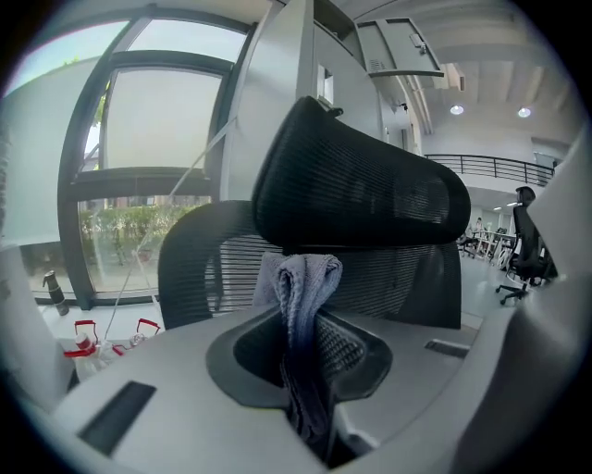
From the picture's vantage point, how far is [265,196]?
9.9 centimetres

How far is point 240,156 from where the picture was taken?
457 mm

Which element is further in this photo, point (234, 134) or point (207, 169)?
point (207, 169)

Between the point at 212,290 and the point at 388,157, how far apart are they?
283 mm

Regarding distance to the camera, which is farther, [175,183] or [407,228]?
[175,183]

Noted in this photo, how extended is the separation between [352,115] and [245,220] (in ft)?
1.070

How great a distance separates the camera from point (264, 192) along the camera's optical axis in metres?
0.098

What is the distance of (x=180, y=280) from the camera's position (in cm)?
11.3

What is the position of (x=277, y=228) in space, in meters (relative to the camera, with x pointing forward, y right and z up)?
(0.117, -0.014, 0.006)

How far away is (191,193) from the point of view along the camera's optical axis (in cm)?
68.8

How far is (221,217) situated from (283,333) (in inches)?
4.78

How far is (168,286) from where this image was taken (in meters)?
0.106

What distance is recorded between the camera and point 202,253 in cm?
12.6

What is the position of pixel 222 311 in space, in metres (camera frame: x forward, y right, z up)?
(0.130, -0.075, -0.081)

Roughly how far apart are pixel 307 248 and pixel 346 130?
147 millimetres

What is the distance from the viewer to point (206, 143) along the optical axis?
710 millimetres

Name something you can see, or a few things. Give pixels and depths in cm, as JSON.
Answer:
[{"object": "grey-blue cloth", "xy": [302, 295], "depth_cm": 8.7}, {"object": "ribbed backrest", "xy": [207, 273], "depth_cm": 12.8}]

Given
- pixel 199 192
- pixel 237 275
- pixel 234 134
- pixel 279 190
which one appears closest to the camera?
pixel 279 190
